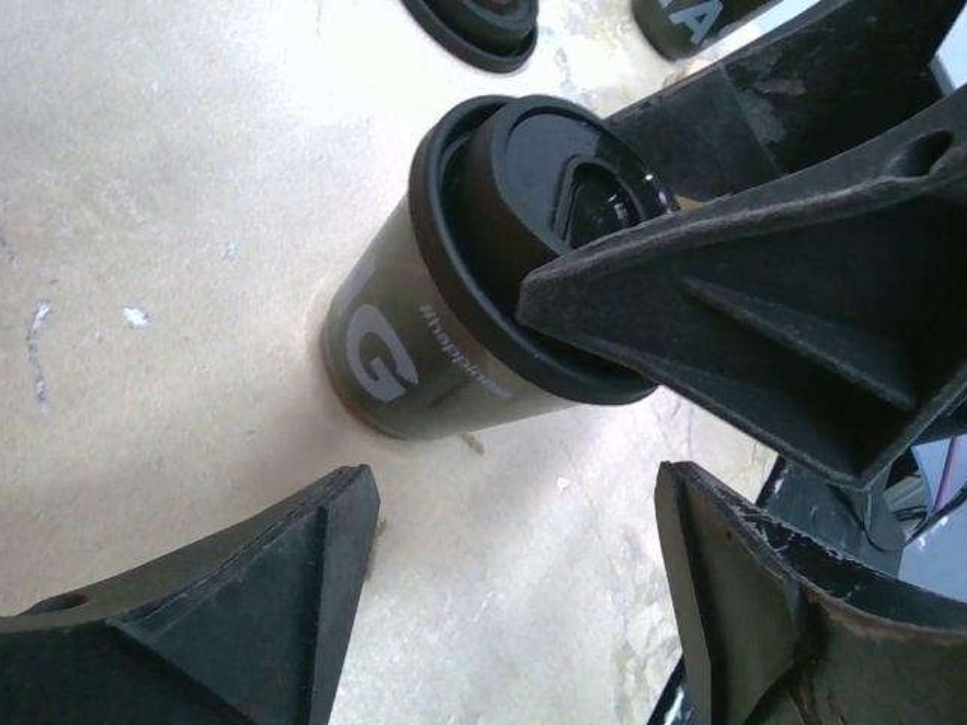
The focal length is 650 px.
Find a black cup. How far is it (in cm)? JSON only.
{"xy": [531, 182], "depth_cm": 15.3}
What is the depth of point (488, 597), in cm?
23.3
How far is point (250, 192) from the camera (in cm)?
22.1
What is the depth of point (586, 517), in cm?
27.7
